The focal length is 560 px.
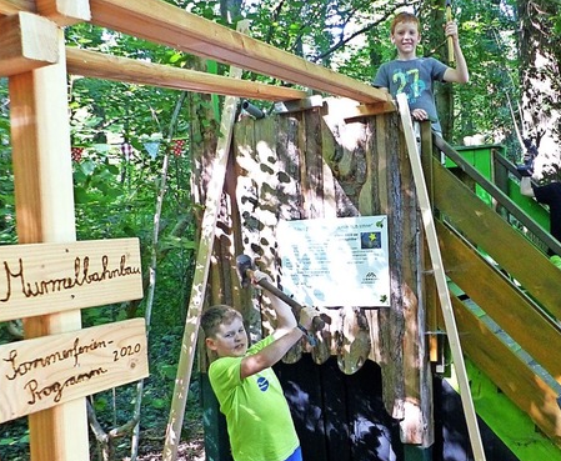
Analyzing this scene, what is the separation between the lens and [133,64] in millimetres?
2232

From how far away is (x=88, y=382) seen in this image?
1316mm

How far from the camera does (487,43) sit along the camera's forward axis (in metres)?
10.9

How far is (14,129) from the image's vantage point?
1318 millimetres

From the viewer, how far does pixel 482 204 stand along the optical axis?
130 inches

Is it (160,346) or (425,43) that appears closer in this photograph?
(160,346)

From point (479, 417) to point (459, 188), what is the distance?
58.8 inches

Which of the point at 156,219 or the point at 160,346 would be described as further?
the point at 160,346

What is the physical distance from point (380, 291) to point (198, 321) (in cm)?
116

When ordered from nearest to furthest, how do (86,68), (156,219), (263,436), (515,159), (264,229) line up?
1. (86,68)
2. (263,436)
3. (156,219)
4. (264,229)
5. (515,159)

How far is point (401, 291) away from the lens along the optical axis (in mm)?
3447

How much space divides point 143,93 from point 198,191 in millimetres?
1518

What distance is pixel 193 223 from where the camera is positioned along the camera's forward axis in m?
4.44

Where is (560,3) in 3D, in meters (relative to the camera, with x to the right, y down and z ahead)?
(2.68, -2.17, 5.31)

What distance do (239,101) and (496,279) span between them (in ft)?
6.72

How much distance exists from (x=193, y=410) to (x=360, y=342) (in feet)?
11.4

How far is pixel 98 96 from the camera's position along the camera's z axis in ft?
17.2

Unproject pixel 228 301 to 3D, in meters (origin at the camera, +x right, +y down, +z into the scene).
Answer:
(-0.38, 0.53, 4.17)

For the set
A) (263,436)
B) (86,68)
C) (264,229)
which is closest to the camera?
(86,68)

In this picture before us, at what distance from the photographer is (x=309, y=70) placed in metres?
2.35

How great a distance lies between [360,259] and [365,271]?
0.09 meters

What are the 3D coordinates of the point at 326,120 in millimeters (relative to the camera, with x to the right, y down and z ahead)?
(308, -719, 3712)

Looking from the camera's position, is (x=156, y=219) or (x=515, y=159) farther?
(x=515, y=159)
